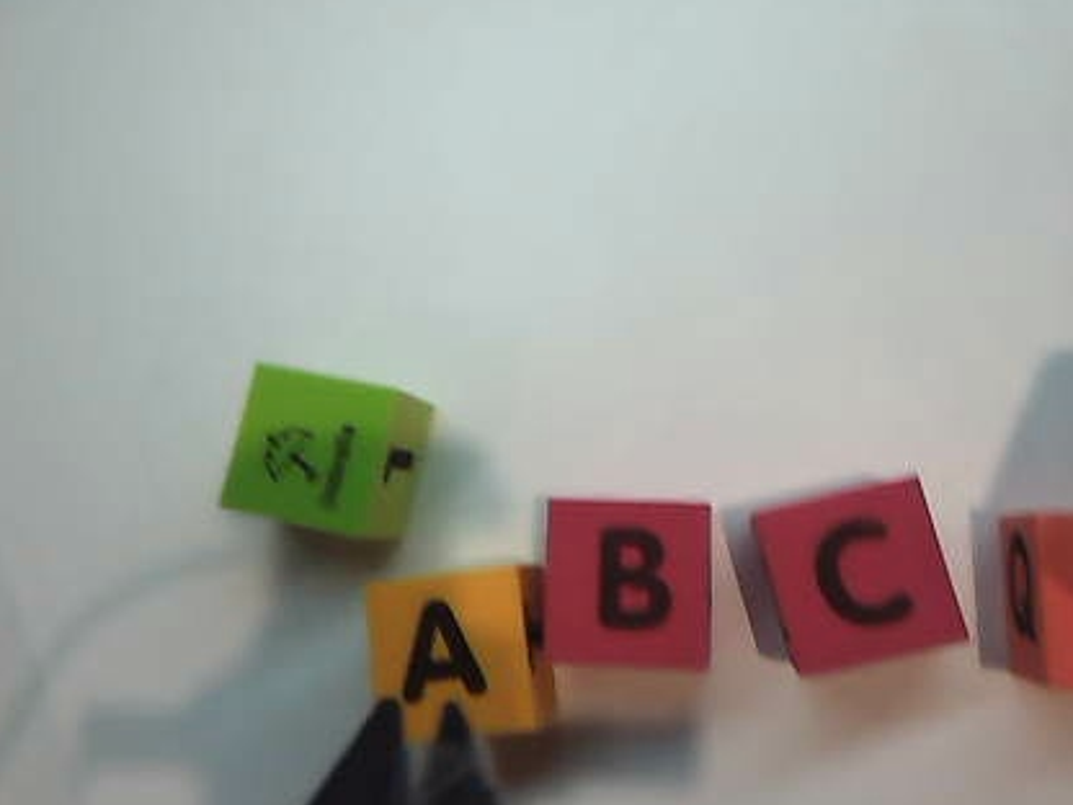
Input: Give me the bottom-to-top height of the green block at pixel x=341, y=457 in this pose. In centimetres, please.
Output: 5.0 cm
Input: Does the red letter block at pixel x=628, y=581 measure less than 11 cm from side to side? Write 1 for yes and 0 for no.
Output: 1
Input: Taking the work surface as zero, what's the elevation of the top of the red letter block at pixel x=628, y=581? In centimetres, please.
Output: 6.0 cm
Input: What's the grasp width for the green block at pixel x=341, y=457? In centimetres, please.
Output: 6.3 cm
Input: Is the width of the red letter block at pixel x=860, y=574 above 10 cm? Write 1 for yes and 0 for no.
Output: 0
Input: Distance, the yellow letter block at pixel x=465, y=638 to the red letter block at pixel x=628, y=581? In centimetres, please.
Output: 5.4 cm
